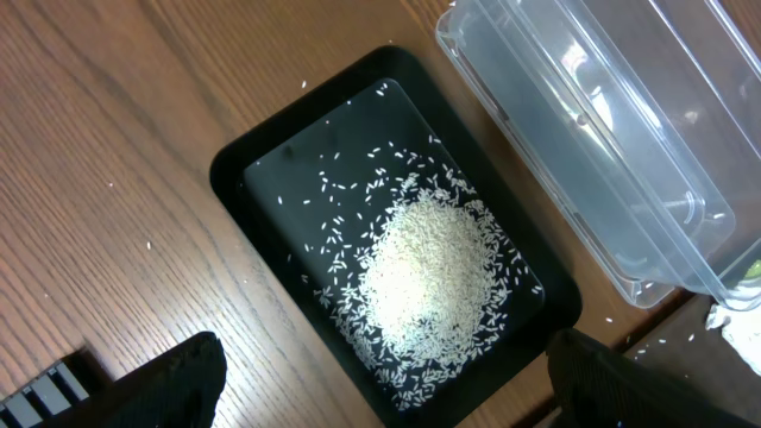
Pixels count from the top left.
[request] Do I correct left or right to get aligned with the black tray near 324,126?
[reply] left
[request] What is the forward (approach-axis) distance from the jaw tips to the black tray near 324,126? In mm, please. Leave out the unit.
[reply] 259
